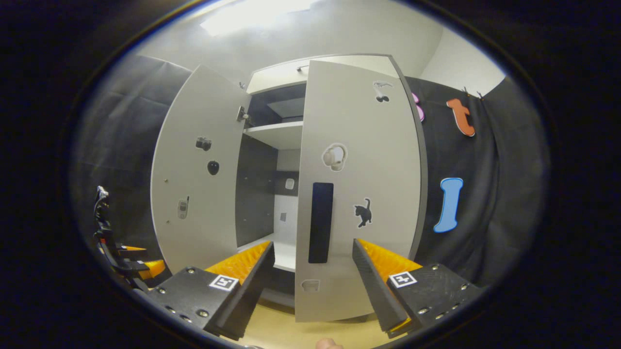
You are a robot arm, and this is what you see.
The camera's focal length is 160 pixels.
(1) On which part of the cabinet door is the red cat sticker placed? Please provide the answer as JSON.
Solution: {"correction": "The cat sticker is black rather than red.", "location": "on the right-hand door, to the right of the long dark vertical strip"}
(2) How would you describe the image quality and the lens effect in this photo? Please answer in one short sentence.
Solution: The image is reasonably clear, with strong fisheye distortion and dark edges around a rounded view.
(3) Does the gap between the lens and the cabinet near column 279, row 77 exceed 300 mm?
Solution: Yes
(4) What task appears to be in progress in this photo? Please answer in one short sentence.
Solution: A gripper appears to be opening or closing the doors of a cabinet.
